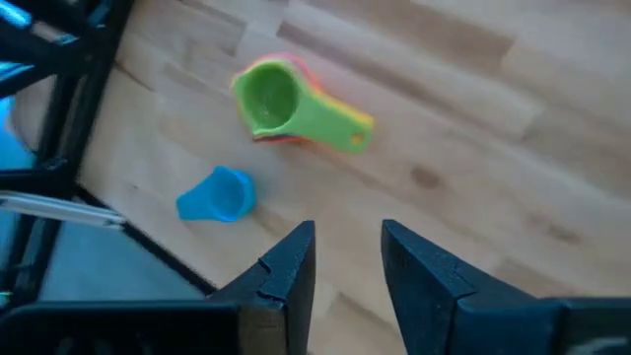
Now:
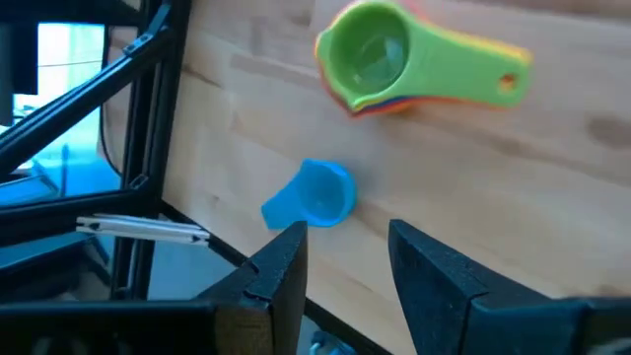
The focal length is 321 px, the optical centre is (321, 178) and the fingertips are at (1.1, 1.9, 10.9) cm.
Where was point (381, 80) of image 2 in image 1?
[277, 119]
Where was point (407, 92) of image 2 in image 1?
[291, 132]
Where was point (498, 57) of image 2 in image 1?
[350, 121]
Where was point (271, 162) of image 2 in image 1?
[189, 163]
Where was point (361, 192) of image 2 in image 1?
[258, 198]
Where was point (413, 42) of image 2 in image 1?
[299, 100]
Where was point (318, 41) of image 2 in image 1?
[234, 82]
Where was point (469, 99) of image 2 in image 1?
[331, 144]
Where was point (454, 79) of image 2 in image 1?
[322, 130]
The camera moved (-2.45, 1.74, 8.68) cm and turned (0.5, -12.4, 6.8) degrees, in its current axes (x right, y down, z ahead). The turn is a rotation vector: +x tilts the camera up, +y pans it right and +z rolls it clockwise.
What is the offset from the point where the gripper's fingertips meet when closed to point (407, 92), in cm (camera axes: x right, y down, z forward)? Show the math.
Same point in image 1: (291, 132)
Lens distortion: small
Corrected for the turn = (291, 132) rotated by (-0.5, 12.4, -6.8) degrees = (355, 135)
Disparity in x = 355 − 407 = -52 px
Pixels from centre = 355 − 321 = 34 px
Depth = (focal length × move right − pixels from centre × move ahead) ÷ disparity = (321 × (-2.45) − 34 × 8.68) ÷ (-52) = (-786.45 − 295.12) ÷ (-52) = -1081.57 ÷ (-52) = 20.8 cm
Right of the camera = (x − centre x) × depth ÷ focal length = (407 − 321) × 20.8 ÷ 321 = 5.6 cm
Down from the camera = (y − centre y) × depth ÷ focal length = (92 − 178) × 20.8 ÷ 321 = -5.6 cm
Offset = (right, down, depth) − fingertips = (5.6, -5.6, 20.8) − (1.1, 1.9, 10.9) = (4.5, -7.5, 9.9) cm
Between the fingers? no
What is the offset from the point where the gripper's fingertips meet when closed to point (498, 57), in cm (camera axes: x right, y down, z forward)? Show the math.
Same point in image 1: (350, 121)
Lens distortion: small
Corrected for the turn = (350, 121) rotated by (-0.5, 12.4, -6.8) degrees = (415, 114)
Disparity in x = 415 − 498 = -83 px
Pixels from centre = 415 − 321 = 94 px
Depth = (focal length × move right − pixels from centre × move ahead) ÷ disparity = (321 × (-2.45) − 94 × 8.68) ÷ (-83) = (-786.45 − 815.92) ÷ (-83) = -1602.37 ÷ (-83) = 19.3 cm
Right of the camera ≈ 10.8 cm
Down from the camera ≈ -7.4 cm
Offset = (right, down, depth) − fingertips = (10.8, -7.4, 19.3) − (1.1, 1.9, 10.9) = (9.7, -9.3, 8.4) cm
Between the fingers? no
